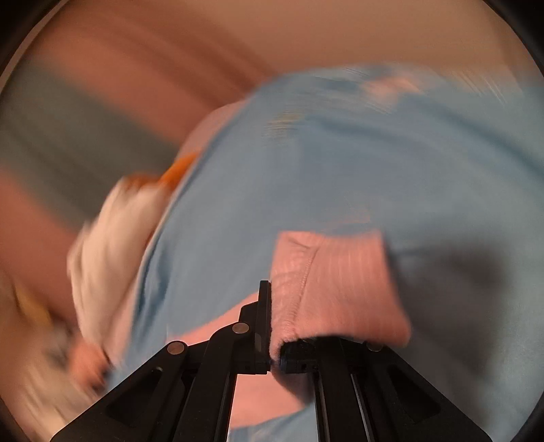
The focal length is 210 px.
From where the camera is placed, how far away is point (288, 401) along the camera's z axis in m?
0.123

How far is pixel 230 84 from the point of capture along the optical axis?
0.949 m

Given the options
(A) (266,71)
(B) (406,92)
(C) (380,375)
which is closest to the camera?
(C) (380,375)

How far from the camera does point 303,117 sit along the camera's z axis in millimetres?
282

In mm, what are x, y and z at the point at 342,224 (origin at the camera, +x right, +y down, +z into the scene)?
(60, -8, 170)

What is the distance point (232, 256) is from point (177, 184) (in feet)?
1.257

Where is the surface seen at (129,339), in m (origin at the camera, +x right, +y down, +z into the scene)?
(-0.382, 0.282, 0.415)

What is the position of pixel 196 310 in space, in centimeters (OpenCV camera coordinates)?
(-11.3, 11.5, 28.7)

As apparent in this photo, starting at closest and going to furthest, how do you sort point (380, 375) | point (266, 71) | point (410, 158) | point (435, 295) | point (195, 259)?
1. point (380, 375)
2. point (435, 295)
3. point (410, 158)
4. point (195, 259)
5. point (266, 71)

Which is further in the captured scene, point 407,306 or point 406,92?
point 406,92

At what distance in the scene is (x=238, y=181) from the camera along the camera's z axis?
33.7 centimetres

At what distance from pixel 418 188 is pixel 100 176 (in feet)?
4.491

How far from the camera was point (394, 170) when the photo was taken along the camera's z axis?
0.481 feet

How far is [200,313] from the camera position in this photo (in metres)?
0.275

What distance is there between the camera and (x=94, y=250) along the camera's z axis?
1.300 feet

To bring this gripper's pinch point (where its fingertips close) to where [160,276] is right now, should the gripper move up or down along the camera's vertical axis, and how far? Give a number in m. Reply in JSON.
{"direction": "down", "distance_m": 0.052}

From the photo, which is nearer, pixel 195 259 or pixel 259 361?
pixel 259 361

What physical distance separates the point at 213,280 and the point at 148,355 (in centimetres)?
30.9

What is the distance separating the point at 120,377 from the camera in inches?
17.24

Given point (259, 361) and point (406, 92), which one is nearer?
point (259, 361)

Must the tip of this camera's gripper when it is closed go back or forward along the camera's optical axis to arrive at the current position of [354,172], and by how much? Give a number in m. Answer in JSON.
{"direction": "forward", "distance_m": 0.052}

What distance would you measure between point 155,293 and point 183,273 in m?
0.100

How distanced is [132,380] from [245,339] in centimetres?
4.7

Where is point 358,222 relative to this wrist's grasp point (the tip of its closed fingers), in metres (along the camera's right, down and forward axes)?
(0.068, -0.046, 0.028)

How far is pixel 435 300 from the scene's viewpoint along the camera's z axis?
99 millimetres

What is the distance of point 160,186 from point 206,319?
0.393 m

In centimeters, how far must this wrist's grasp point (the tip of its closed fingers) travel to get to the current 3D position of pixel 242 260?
13.4
